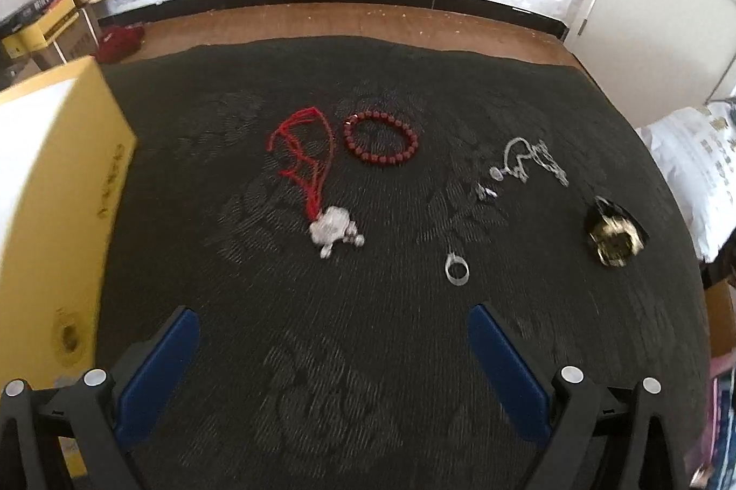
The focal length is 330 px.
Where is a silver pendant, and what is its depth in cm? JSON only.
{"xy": [328, 225], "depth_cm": 24.3}
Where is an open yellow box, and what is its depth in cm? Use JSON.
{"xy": [102, 198], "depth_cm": 22.4}
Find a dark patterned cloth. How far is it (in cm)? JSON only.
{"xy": [328, 403], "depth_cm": 18.5}
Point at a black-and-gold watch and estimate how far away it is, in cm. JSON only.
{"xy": [611, 236], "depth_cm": 21.2}
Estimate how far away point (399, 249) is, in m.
0.240
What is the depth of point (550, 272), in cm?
23.0
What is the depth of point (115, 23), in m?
1.224
